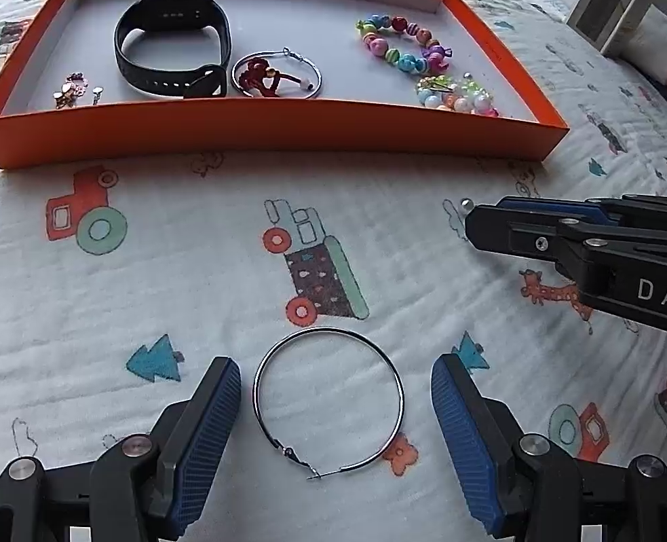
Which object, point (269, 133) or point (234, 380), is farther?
point (269, 133)

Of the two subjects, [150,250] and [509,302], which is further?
[509,302]

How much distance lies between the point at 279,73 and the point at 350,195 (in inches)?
3.59

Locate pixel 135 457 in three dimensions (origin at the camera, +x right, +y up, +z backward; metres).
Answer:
(-0.041, -0.039, -0.073)

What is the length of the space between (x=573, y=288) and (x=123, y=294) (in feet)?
0.65

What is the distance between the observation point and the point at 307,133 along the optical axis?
0.573 ft

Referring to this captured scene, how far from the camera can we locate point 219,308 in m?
0.14

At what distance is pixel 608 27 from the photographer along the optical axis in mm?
378

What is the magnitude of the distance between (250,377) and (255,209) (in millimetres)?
68

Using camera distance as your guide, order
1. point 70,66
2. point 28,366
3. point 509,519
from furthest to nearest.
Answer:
1. point 70,66
2. point 28,366
3. point 509,519

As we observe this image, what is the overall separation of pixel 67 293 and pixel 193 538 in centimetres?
9.3

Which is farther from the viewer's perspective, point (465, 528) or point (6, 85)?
point (6, 85)

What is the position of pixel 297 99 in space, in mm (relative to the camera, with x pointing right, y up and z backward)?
(-14, 68, -156)

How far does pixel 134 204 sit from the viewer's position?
0.498 ft

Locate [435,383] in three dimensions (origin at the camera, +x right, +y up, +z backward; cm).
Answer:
(3.2, -3.5, -12.4)

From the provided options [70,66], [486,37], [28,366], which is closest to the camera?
[28,366]

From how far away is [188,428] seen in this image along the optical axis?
8.5 centimetres

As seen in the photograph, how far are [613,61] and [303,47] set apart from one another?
44.9 centimetres

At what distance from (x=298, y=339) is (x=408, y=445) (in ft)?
0.17

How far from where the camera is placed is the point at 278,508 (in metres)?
0.11

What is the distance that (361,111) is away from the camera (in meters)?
0.17

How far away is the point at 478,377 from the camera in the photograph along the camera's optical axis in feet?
0.48

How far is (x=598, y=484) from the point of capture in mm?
66
